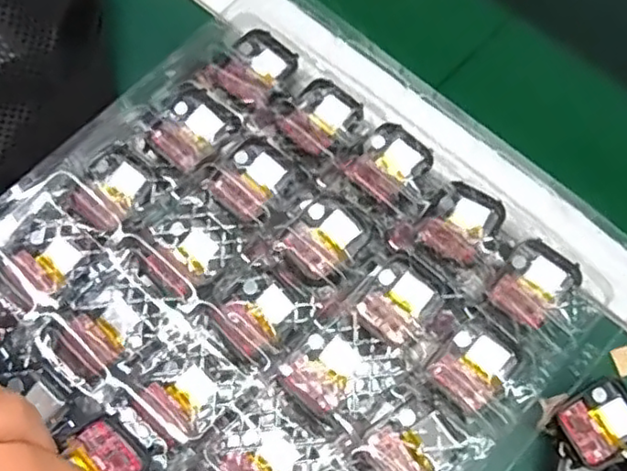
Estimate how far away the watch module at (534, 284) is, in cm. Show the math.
Opposite edges: (557, 252), (512, 320)
True size ≈ 4.2 cm
Apparent size = √((557 − 512)² + (320 − 252)²) = 82 px
Focal length ≈ 640 px
Depth = focal length × true size / apparent size = 640 × 4.2 / 82 = 32.8 cm
